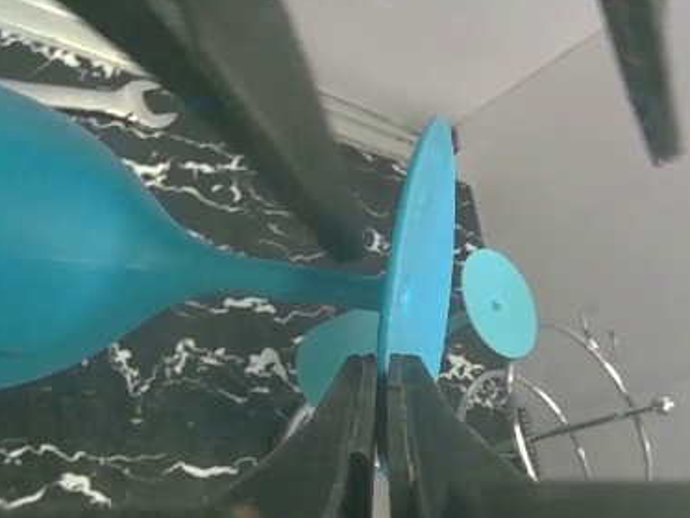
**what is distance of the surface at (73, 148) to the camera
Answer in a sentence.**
The depth of the surface at (73, 148) is 18.1 cm.

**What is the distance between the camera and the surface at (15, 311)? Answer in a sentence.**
The distance from the camera to the surface at (15, 311) is 16.9 cm.

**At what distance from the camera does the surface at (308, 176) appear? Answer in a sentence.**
Along the camera's viewing axis, the surface at (308, 176) is 16.2 cm out.

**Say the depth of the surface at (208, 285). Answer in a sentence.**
The surface at (208, 285) sits 17.9 cm from the camera.

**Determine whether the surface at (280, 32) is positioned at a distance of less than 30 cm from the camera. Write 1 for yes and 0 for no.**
1

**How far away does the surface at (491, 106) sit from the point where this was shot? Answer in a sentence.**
From the look of it, the surface at (491, 106) is 101.7 cm from the camera.

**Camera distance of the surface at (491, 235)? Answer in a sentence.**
From the viewpoint of this photo, the surface at (491, 235) is 98.1 cm away.

